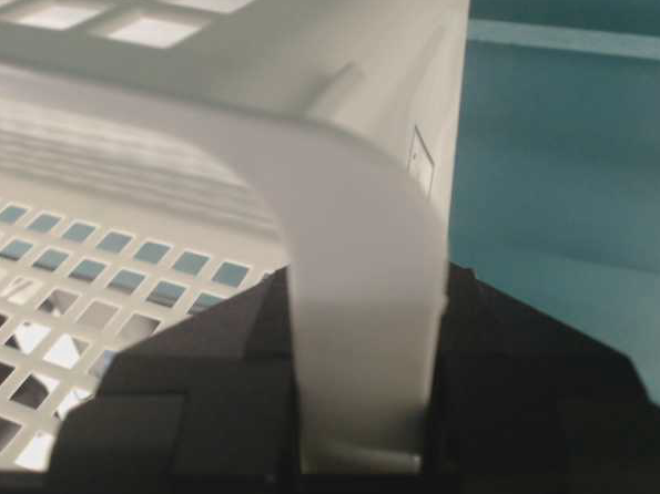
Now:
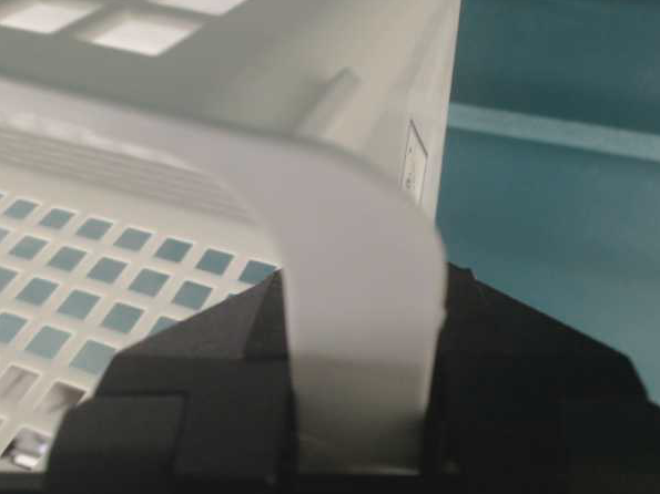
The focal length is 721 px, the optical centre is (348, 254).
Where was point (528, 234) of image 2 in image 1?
[606, 140]
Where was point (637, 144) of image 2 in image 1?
out of view
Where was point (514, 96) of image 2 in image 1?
[593, 13]
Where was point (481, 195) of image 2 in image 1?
[564, 106]
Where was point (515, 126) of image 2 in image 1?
[594, 40]
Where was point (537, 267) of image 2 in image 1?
[615, 171]
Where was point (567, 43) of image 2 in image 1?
out of view
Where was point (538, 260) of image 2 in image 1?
[616, 165]
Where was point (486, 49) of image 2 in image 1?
out of view
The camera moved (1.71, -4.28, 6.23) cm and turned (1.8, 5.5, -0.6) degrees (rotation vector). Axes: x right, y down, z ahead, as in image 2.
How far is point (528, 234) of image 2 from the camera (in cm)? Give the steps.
Same point in image 1: (606, 140)
Lens distortion: small
Without the rotation = (606, 140) rotated by (-1.8, -5.5, 0.6) degrees = (530, 168)
Shift in y = 168 - 234 = -66 px
Pixels from centre = 168 - 254 = -86 px
Depth = (focal length × move down - pixels from centre × move ahead) / shift = (721 × (-4.28) - (-86) × 6.23) / (-66) = (-3085.88 - (-535.78)) / (-66) = -2550.1 / (-66) = 38.6 cm
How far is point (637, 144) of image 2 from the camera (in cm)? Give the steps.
Same point in image 1: out of view, so can't triangulate
Depth ≈ 34.1 cm
